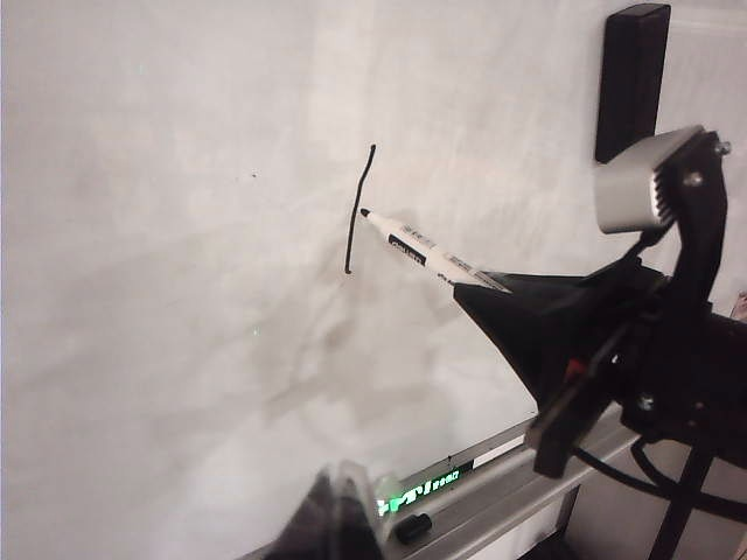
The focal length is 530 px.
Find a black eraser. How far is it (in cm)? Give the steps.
Pixel: (636, 29)
Edge pixels: (602, 79), (660, 86)
Apparent size = sqrt((660 - 602)^2 + (86 - 79)^2) = 58 px
Actual size: about 4.7 cm
Distance = focal length * actual size / apparent size = 530 * 4.7 / 58 = 42.9 cm
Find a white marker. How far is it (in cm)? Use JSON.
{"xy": [400, 236], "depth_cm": 32.4}
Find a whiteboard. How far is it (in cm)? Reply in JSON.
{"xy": [199, 358], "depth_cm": 30.9}
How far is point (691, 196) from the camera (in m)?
0.192
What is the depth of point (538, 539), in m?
1.554
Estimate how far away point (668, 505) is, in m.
1.275
